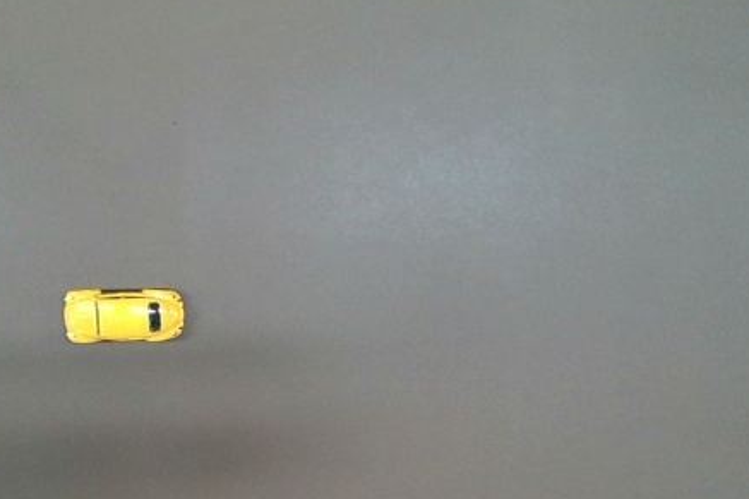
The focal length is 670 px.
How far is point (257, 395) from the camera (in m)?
0.61
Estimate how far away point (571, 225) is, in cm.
59.0
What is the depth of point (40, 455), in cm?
62.0
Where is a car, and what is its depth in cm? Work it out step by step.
Position in the image: (125, 316)
Opposite edges: (64, 317), (185, 314)
Span in pixels = √((185 − 64)² + (317 − 314)²) = 121 px
Actual span ≈ 10.4 cm
Depth = focal length × actual span ÷ span in pixels = 670 × 10.4 ÷ 121 = 57.6 cm
